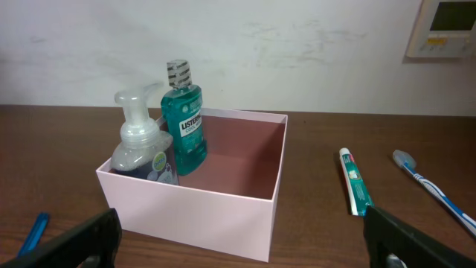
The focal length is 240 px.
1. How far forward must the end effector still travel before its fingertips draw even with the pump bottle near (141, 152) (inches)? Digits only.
6.3
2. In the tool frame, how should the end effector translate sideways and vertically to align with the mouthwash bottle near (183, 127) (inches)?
left: 3.1, down: 2.7
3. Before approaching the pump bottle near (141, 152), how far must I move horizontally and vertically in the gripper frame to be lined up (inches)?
left: 4.1, down: 2.3
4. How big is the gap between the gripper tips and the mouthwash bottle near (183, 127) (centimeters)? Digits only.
27.3
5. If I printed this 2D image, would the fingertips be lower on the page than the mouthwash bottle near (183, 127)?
yes
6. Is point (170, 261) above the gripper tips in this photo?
no
